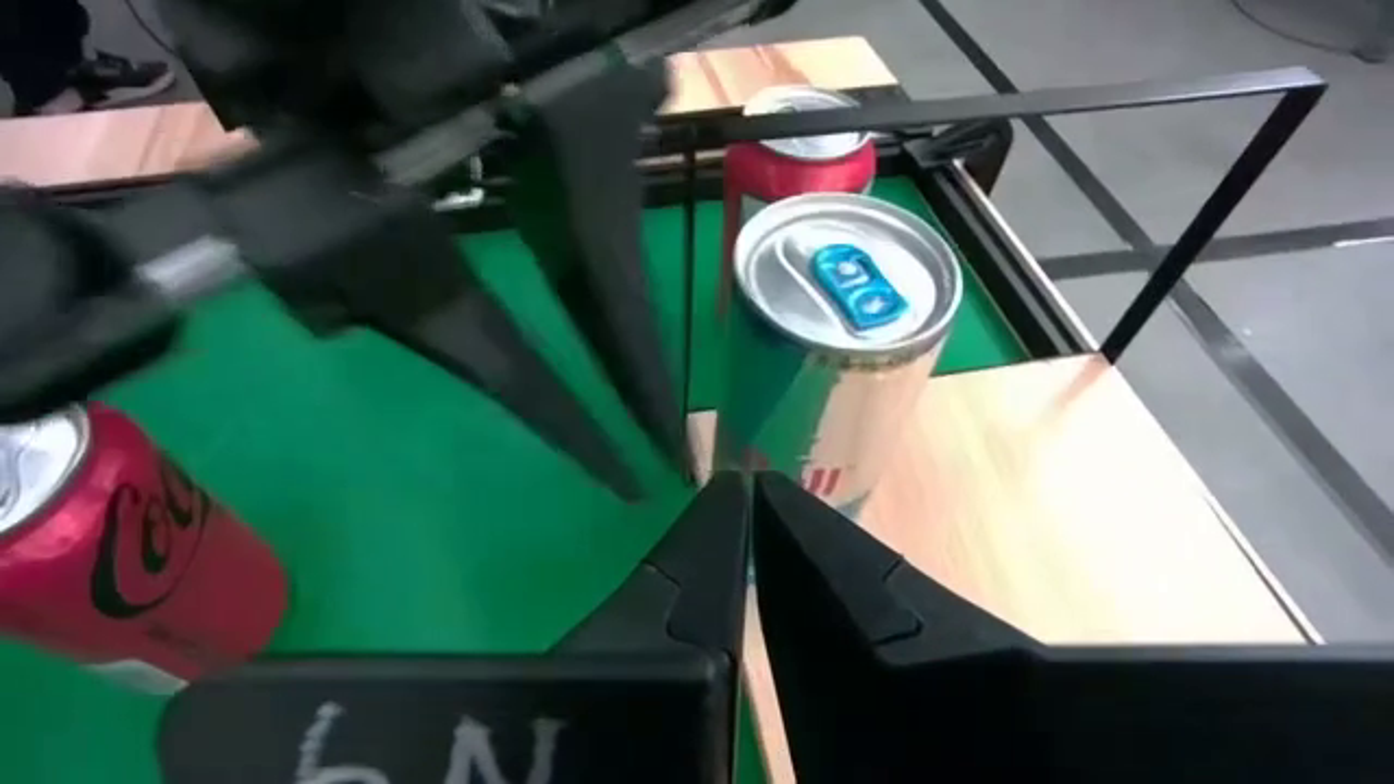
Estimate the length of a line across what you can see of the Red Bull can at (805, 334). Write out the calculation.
True size ≈ 4.7 cm
Edge pixels: (736, 307), (925, 381)
Size in pixels = √((925 − 736)² + (381 − 307)²) = 203 px
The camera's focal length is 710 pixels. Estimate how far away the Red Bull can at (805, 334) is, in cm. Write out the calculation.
Distance = focal length × true size / size in pixels = 710 × 4.7 / 203 = 16.4 cm
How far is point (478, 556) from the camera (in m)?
0.307
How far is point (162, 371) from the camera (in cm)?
36.4
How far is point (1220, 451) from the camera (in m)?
1.336
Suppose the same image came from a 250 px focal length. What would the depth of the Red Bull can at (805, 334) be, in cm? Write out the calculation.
Distance = focal length × true size / size in pixels = 250 × 4.7 / 203 = 5.8 cm
